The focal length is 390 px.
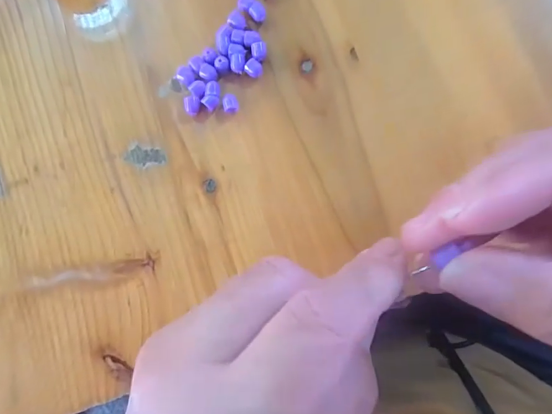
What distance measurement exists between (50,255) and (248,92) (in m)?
0.145

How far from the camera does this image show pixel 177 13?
22.8cm

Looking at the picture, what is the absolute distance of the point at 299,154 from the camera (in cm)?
21.0

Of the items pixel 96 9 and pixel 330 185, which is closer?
pixel 330 185

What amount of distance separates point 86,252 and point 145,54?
118 millimetres

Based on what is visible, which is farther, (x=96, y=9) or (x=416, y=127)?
(x=96, y=9)

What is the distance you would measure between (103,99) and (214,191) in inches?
3.42

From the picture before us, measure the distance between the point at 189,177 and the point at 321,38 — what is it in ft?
0.346

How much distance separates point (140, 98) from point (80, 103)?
0.123 ft

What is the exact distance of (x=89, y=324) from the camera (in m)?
0.211

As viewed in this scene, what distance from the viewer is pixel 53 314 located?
0.215m

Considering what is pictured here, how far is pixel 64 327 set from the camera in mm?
213

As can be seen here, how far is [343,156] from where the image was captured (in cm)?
20.8

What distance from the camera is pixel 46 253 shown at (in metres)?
0.219

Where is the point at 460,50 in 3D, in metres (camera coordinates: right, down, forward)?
(0.097, -0.082, 0.207)

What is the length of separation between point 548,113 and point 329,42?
0.117 m

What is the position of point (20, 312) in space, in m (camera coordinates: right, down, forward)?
(-0.144, 0.060, 0.218)

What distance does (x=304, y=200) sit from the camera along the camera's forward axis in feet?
0.681

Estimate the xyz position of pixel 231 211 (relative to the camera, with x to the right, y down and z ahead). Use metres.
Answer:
(-0.024, 0.002, 0.210)

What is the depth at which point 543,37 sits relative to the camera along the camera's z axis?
0.201 metres
